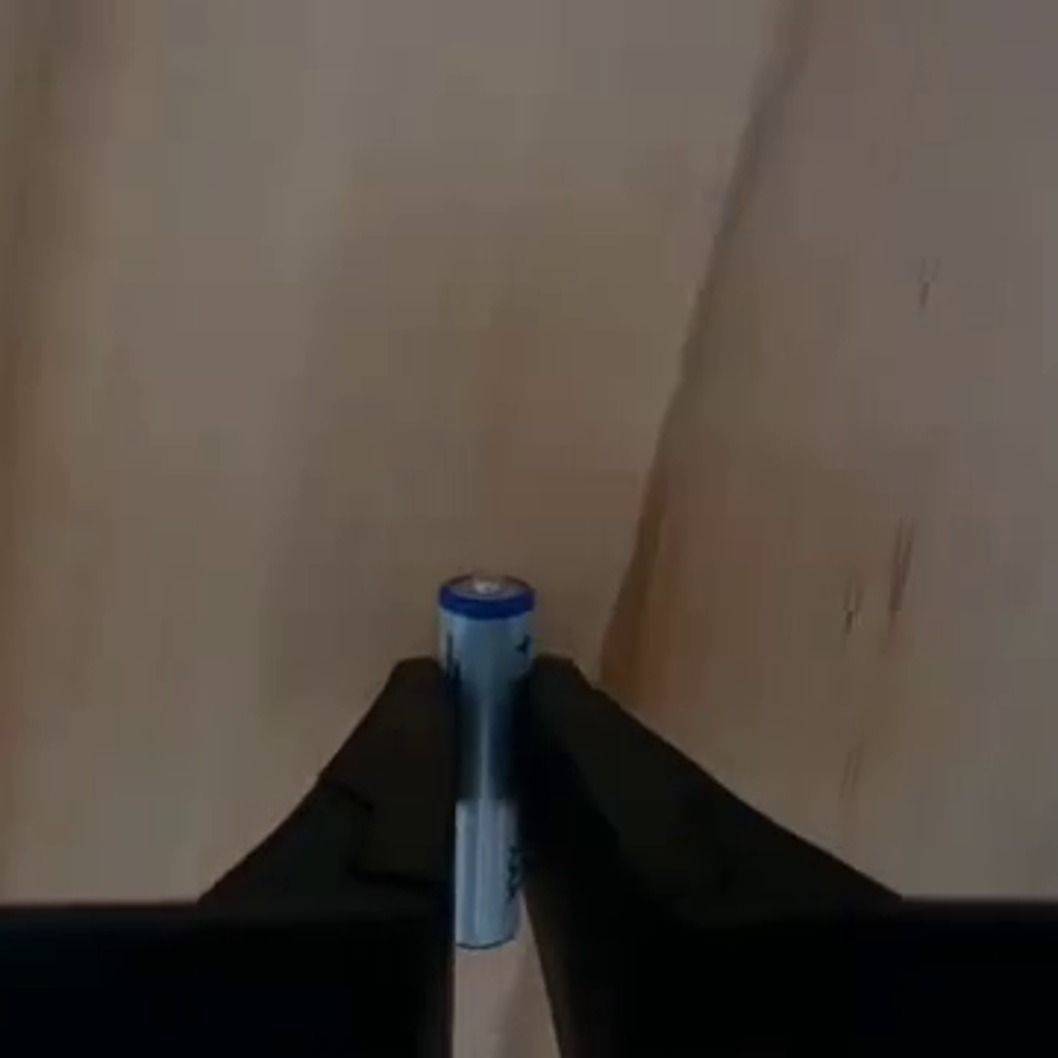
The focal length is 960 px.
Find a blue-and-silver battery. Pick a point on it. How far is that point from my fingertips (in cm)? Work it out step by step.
Where the fingertips would meet: at (479, 704), depth ≈ 11.0 cm
Blue-and-silver battery: at (486, 603), depth ≈ 9.9 cm
Forward = object depth − fingertip depth = 9.9 − 11.0 = -1.1 cm
Right of the fingertips ≈ 0.0 cm
Down from the fingertips ≈ -1.2 cm
Total distance = √(forward² + right² + down²) = √((-1.1)² + 0.0² + (-1.2)²) = 1.6 cm
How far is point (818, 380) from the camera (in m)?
0.105
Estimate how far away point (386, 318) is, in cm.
10.5
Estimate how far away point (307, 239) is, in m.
0.104
